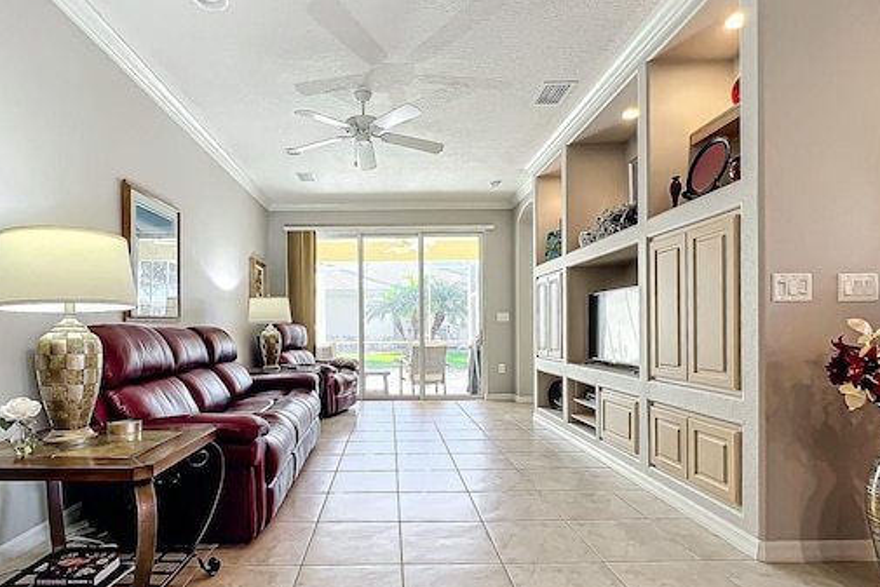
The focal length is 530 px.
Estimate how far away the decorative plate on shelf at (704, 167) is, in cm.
297.9
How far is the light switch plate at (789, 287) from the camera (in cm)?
237.1
